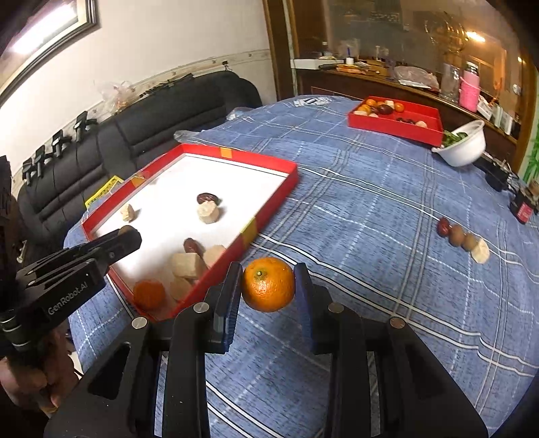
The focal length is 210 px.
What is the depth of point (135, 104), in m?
0.92
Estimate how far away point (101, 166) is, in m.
0.86
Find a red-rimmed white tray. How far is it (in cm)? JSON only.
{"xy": [251, 184], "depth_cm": 29.7}
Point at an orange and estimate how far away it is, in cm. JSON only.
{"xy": [268, 279], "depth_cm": 10.8}
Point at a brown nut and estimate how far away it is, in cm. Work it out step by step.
Position in the image: (204, 196)
Endpoints: (196, 197), (219, 199)
Span in pixels = √((219 − 196)² + (199 − 197)²) = 23 px
Real span ≈ 3.0 cm
Depth = focal length × real span ÷ span in pixels = 210 × 3.0 ÷ 23 = 27.4 cm
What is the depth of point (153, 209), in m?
0.29
